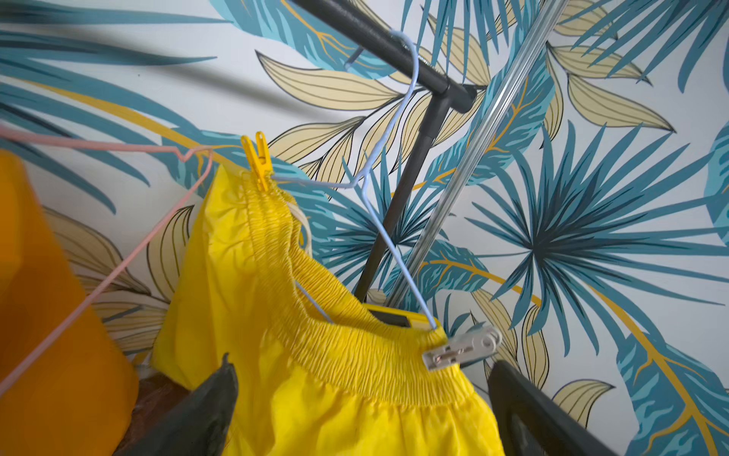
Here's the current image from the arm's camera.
If the glossy yellow plastic clothespin seen at 258,159 is pushed straight away from the pale translucent plastic clothespin seen at 462,349, which way does the glossy yellow plastic clothespin seen at 258,159 slide in the image, left or right?
left
Going from the top of the image toward the bottom, which do you get to later: the glossy yellow plastic clothespin seen at 258,159 or the pale translucent plastic clothespin seen at 462,349?
the pale translucent plastic clothespin
If a cursor that belongs on the pale translucent plastic clothespin seen at 462,349 sat on the glossy yellow plastic clothespin seen at 258,159 instead, which way would it be off, right or left?
left
Which is nearer to bumping into the bottom border of the picture: the pale translucent plastic clothespin seen at 462,349 or the glossy yellow plastic clothespin seen at 258,159?
the pale translucent plastic clothespin
